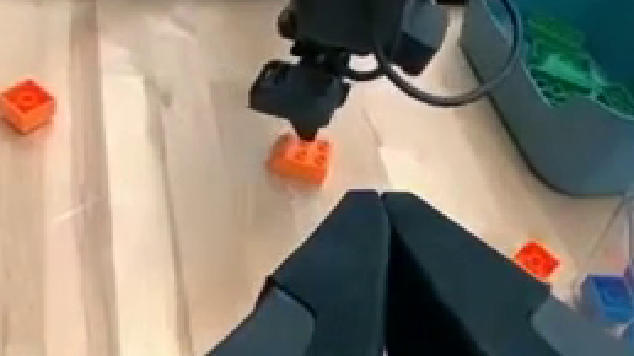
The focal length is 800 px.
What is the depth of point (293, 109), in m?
0.514
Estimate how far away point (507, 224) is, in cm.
67.7
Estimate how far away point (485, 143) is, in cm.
74.2
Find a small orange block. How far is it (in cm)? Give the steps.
Position in the image: (301, 158)
Edges: (270, 152), (328, 164)
Size in the image = √((328 − 270)² + (164 − 152)²) = 59 px
True size ≈ 4.8 cm
Distance from the camera = focal length × true size ÷ size in the image = 800 × 4.8 ÷ 59 = 65.1 cm
